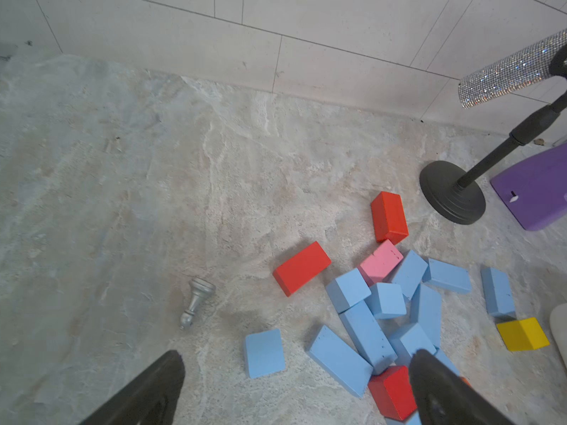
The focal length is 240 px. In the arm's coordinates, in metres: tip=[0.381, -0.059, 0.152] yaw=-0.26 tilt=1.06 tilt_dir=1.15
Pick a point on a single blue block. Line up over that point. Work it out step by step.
Single blue block: at (263, 353)
Where the gripper would land: (261, 370)
Offset right in the image ≈ 0.000 m
Offset up in the image ≈ 0.010 m
Image right, in the arm's axes = (cos(yaw), sin(yaw)) = (cos(-0.26), sin(-0.26)) = (0.966, -0.257)
Image up, in the arm's axes = (-sin(yaw), cos(yaw)) = (0.257, 0.966)
Move = offset right * image right + offset up * image up = 0.000 * (0.966, -0.257) + 0.010 * (0.257, 0.966) = (0.003, 0.010) m
Target = tip + move = (0.381, -0.059) + (0.003, 0.010) = (0.384, -0.049) m
Length of the move = sqrt(0.003^2 + 0.010^2) = 0.010 m
Lined up to begin with (within 0.02 m)? 0.010 < 0.02, so yes
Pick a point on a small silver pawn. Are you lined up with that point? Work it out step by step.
Small silver pawn: at (196, 301)
Where the gripper would land: (261, 370)
Offset right in the image ≈ -0.058 m
Offset up in the image ≈ 0.049 m
Image right, in the arm's axes = (cos(yaw), sin(yaw)) = (cos(-0.26), sin(-0.26)) = (0.966, -0.257)
Image up, in the arm's axes = (-sin(yaw), cos(yaw)) = (0.257, 0.966)
Move = offset right * image right + offset up * image up = -0.058 * (0.966, -0.257) + 0.049 * (0.257, 0.966) = (-0.043, 0.062) m
Target = tip + move = (0.381, -0.059) + (-0.043, 0.062) = (0.338, 0.003) m
Length of the move = sqrt((-0.043)^2 + 0.062^2) = 0.075 m
Lined up (within 0.02 m)? 0.075 >= 0.02, so no
